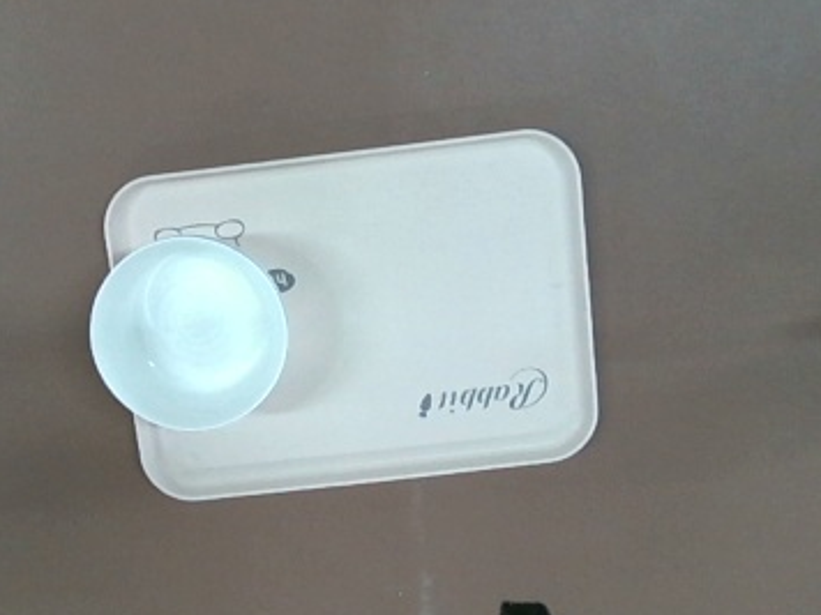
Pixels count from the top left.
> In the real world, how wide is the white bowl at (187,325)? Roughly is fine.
roughly 12 cm
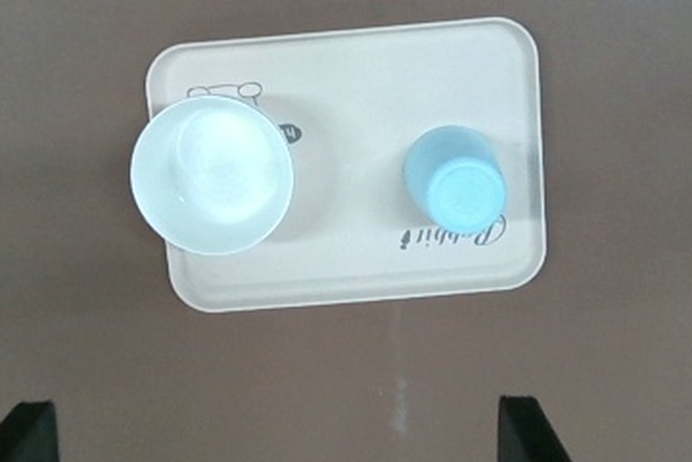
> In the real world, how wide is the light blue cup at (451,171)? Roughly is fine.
roughly 7 cm
